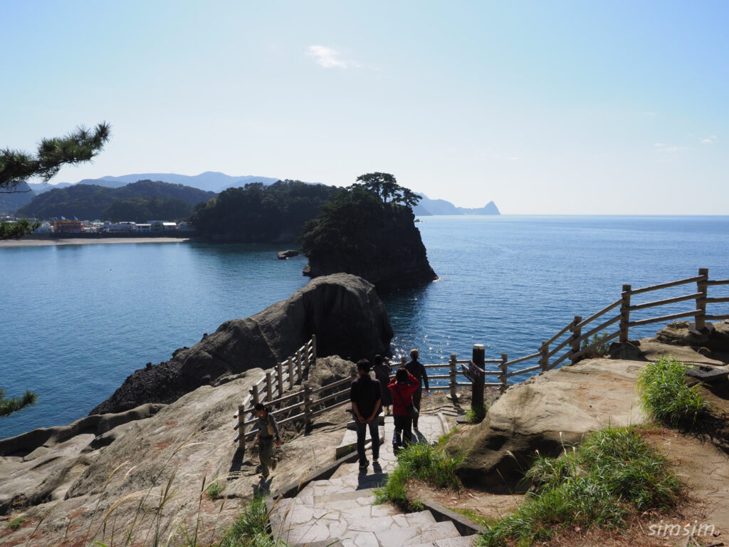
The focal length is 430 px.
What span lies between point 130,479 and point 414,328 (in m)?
34.9

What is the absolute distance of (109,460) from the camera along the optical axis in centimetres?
1275

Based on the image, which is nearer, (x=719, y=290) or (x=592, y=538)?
(x=592, y=538)

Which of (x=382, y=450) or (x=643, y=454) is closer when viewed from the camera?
(x=643, y=454)

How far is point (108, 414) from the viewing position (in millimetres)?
21797

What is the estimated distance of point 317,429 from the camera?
40.3 feet

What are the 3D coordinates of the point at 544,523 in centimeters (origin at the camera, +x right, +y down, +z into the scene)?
(190, 263, 452)

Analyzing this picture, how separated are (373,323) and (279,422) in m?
23.9

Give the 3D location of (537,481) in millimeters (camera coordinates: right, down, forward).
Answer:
(2274, 2731, 5625)

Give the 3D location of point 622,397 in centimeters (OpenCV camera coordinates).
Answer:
(473, 226, 786)

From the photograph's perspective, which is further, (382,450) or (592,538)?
(382,450)

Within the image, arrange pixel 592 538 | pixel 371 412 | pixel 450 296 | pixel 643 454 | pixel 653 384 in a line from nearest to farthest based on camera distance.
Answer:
1. pixel 592 538
2. pixel 643 454
3. pixel 653 384
4. pixel 371 412
5. pixel 450 296

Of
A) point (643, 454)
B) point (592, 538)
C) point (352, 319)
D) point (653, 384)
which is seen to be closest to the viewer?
point (592, 538)

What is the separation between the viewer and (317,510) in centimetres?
582

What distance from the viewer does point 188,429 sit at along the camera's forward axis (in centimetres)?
1341

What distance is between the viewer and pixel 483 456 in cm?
633

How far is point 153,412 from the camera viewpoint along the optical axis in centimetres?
2191

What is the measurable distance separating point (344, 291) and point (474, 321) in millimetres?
16523

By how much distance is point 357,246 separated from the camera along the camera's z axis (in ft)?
230

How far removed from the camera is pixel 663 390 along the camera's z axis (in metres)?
6.17

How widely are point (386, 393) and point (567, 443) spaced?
254 inches

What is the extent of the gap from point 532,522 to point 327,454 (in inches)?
217

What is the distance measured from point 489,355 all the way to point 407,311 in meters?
18.8
